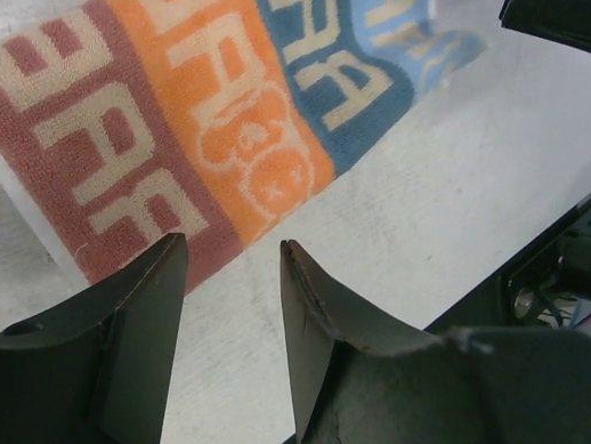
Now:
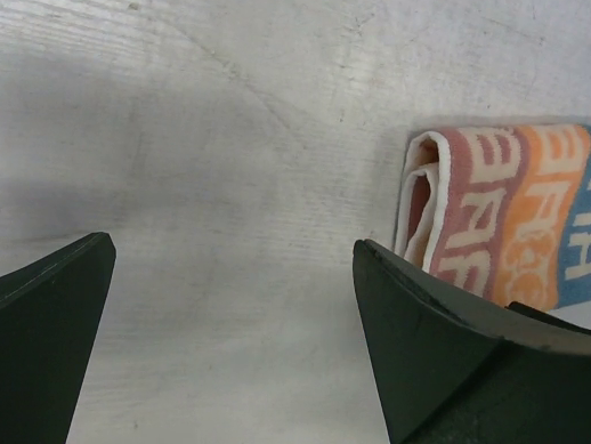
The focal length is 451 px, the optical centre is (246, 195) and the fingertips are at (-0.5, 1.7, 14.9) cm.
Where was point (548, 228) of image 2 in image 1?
[260, 83]
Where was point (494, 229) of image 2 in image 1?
[152, 137]
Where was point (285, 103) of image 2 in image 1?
out of view
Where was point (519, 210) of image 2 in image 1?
[180, 90]
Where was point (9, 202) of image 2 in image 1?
out of view
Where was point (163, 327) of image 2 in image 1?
out of view
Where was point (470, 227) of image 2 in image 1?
[107, 158]
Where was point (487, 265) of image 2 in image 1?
[174, 183]
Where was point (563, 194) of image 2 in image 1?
[241, 31]
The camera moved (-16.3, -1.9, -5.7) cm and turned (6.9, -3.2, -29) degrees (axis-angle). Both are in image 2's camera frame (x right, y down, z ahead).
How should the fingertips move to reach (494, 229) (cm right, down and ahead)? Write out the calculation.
Match in image 1: (152, 137)
Lens distortion: small
Corrected for the turn = (152, 137) rotated by (-6.9, 3.2, 29) degrees = (204, 158)
Disparity in x = 204 − 494 = -290 px
Pixels from centre = 204 − 246 = -42 px
Depth = (focal length × move right − pixels from centre × move ahead) / disparity = (451 × (-16.3) − (-42) × (-5.7)) / (-290) = (-7351.3 − 239.4) / (-290) = -7590.7 / (-290) = 26.2 cm
Right of the camera ≈ 14.6 cm
Down from the camera ≈ 2.0 cm
Offset = (right, down, depth) − fingertips = (14.6, 2.0, 26.2) − (-0.5, 1.7, 14.9) = (15.1, 0.3, 11.3) cm
Between the fingers? no
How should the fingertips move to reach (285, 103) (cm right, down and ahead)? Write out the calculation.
Match in image 1: out of view, so can't triangulate
Depth ≈ 21.6 cm
Right of the camera = (x − centre x) × depth / focal length = (285 − 246) × 21.6 / 451 = 1.9 cm
Down from the camera = (y − centre y) × depth / focal length = (103 − 195) × 21.6 / 451 = -4.4 cm
Offset = (right, down, depth) − fingertips = (1.9, -4.4, 21.6) − (-0.5, 1.7, 14.9) = (2.4, -6.1, 6.7) cm
Between the fingers? no
